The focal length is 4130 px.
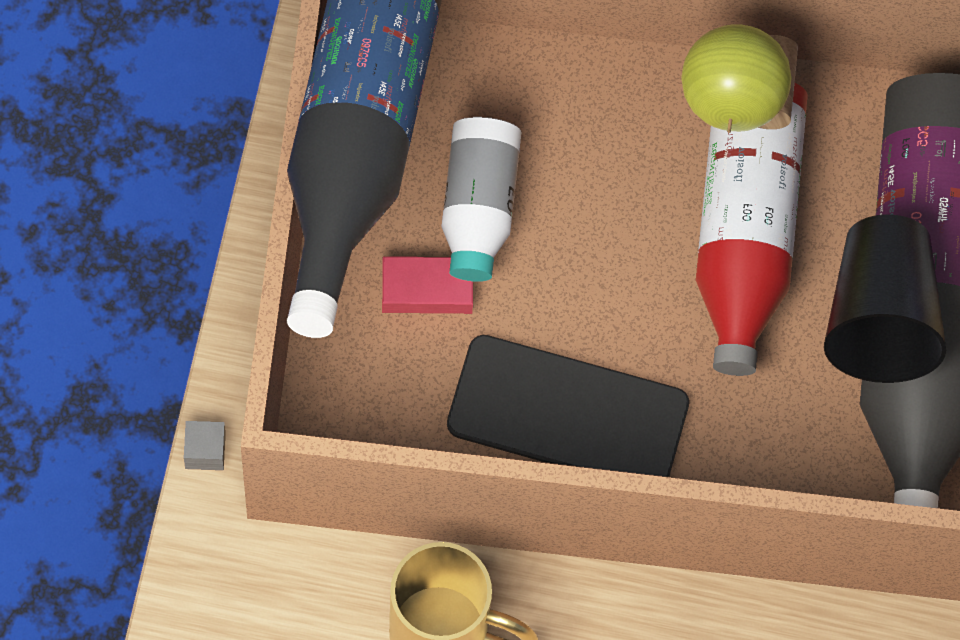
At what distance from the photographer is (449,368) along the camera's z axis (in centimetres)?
289.0

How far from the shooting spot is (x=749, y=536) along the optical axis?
108.57 inches

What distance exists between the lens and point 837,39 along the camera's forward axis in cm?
293.2

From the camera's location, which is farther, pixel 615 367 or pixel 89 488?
pixel 89 488

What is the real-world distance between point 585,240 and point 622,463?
16.9cm

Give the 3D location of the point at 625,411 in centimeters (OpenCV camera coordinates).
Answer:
(10.1, 6.4, 287.5)

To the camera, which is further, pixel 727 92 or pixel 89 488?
pixel 89 488

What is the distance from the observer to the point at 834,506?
269.1 cm

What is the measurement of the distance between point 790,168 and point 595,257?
0.152m

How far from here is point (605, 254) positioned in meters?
2.921

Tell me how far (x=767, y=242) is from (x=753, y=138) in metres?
0.077

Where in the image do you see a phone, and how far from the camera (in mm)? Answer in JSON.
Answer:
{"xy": [565, 410], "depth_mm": 2874}

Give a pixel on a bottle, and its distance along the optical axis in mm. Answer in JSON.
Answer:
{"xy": [749, 232], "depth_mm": 2858}

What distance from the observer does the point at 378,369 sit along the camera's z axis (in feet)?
9.476

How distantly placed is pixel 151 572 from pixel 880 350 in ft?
1.713

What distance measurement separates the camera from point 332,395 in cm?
288.1

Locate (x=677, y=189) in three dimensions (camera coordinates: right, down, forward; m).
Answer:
(0.141, -0.093, 2.938)

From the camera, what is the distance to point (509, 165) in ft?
9.448
